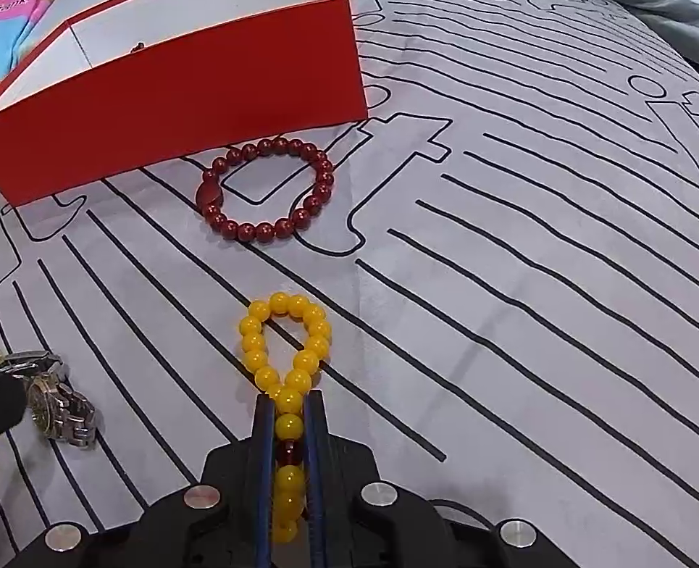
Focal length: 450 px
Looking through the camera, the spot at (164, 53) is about 6.6 in away.
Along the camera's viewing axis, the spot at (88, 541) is 2.2 in out.
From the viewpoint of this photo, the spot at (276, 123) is 8.2 in away.
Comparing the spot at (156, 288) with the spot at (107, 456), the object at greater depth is the spot at (156, 288).
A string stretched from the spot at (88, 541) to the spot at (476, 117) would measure 8.7 in.
